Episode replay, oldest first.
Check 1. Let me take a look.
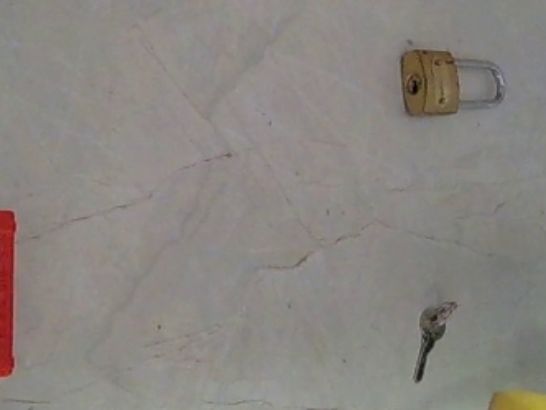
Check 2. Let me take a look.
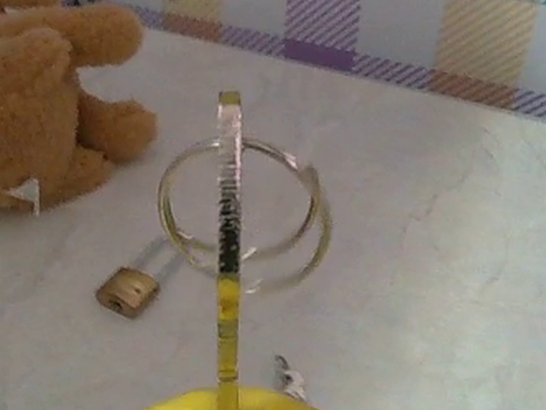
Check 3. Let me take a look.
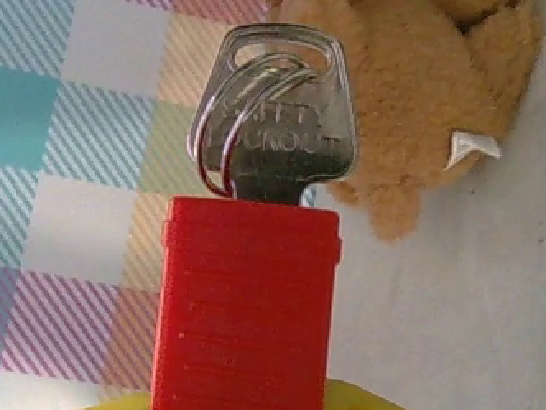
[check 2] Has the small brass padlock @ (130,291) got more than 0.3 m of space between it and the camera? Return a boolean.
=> True
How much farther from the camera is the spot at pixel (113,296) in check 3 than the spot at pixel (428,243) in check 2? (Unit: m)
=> 0.124 m.
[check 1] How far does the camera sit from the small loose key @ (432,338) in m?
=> About 0.310 m.
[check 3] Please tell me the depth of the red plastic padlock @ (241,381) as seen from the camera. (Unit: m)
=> About 0.072 m.
